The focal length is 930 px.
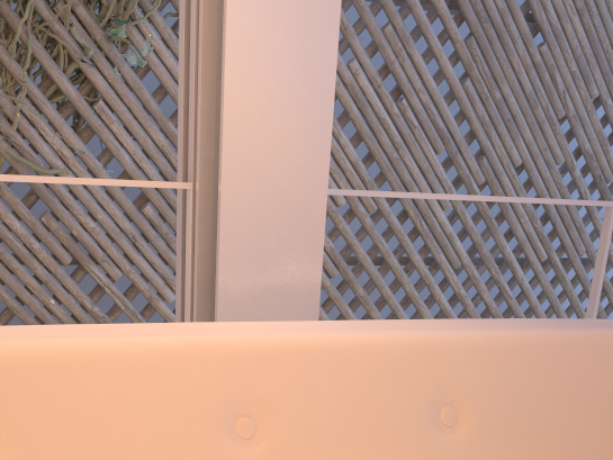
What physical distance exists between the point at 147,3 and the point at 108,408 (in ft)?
7.29

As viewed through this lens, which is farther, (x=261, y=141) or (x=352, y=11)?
(x=352, y=11)

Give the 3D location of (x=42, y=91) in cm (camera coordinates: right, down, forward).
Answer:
(-71, -35, 277)

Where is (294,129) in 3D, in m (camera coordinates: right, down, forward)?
(-0.02, -0.11, 1.29)

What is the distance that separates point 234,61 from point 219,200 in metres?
0.15

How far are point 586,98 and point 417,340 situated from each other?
3.04m

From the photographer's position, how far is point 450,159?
353 cm

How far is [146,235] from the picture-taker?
2895 mm

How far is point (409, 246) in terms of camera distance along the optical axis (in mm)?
3428

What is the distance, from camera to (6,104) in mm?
2661

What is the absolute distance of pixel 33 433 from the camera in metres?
0.75

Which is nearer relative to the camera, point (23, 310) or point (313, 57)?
point (313, 57)

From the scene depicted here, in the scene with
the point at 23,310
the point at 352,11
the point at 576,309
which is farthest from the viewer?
the point at 352,11

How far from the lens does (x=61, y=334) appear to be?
2.72 feet

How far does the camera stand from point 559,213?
3.82 metres

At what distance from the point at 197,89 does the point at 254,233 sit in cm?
20

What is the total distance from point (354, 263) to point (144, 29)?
1.04 metres

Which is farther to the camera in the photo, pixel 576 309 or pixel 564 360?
pixel 576 309

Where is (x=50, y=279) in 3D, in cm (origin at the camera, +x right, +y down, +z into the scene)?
(-72, 12, 273)

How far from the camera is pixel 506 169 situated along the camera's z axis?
3647 mm

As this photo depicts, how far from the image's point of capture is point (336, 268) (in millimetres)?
3293

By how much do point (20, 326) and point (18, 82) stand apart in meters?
1.94

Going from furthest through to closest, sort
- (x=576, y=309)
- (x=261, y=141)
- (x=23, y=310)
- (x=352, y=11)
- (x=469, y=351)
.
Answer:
(x=352, y=11)
(x=576, y=309)
(x=23, y=310)
(x=261, y=141)
(x=469, y=351)
